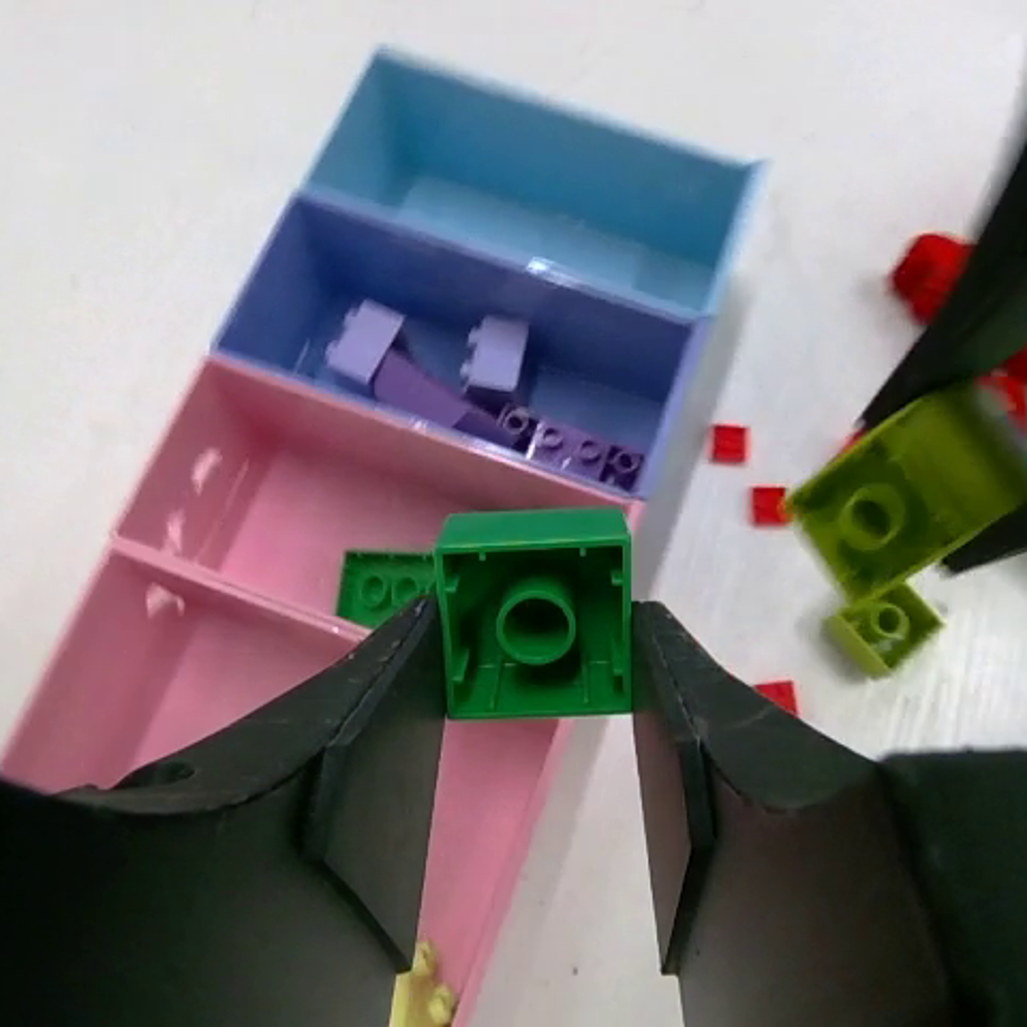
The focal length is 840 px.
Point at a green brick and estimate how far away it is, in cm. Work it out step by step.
Location: (531, 583)
Opposite edges: (530, 512), (539, 716)
Size in the image = sqrt((539 - 530)^2 + (716 - 512)^2) = 204 px
Physical size ≈ 3.5 cm
Depth = focal length * physical size / size in the image = 840 * 3.5 / 204 = 14.4 cm
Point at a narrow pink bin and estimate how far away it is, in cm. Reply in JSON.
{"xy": [274, 476], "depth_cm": 35.7}
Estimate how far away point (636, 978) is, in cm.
31.0
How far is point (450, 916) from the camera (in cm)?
31.1
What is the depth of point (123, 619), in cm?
29.4
